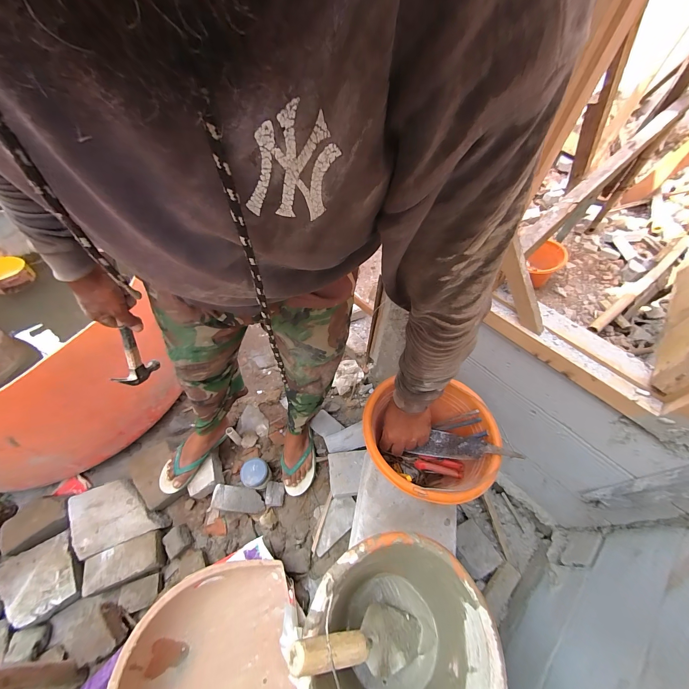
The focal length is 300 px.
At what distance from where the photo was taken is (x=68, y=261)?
444 millimetres

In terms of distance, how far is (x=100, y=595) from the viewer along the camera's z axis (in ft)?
3.001

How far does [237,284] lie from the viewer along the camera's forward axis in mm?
299

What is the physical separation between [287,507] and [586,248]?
2273mm

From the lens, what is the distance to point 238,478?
1130mm

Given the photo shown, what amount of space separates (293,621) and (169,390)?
87.3 centimetres

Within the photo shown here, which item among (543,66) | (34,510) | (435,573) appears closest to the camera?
(543,66)

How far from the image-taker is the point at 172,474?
1.013 metres

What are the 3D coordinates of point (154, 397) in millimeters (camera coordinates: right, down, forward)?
(-704, 195, 1097)

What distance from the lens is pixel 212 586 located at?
89.3 centimetres

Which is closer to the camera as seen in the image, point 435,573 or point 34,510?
point 435,573

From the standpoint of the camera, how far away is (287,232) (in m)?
0.223

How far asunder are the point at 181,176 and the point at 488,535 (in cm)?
125.7

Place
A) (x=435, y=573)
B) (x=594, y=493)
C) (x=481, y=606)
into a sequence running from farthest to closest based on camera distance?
1. (x=594, y=493)
2. (x=435, y=573)
3. (x=481, y=606)

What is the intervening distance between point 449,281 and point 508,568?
1.072 m

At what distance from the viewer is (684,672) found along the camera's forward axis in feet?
1.406

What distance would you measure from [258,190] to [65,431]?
3.743 feet

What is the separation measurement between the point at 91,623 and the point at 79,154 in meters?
1.229

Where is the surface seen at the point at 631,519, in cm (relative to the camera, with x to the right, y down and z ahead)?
(68.0, 41.5, 70.1)

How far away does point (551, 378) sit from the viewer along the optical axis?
651 millimetres

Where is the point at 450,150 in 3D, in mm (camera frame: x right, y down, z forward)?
(58, -106, 161)

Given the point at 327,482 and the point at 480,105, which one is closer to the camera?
the point at 480,105

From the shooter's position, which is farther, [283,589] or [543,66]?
[283,589]
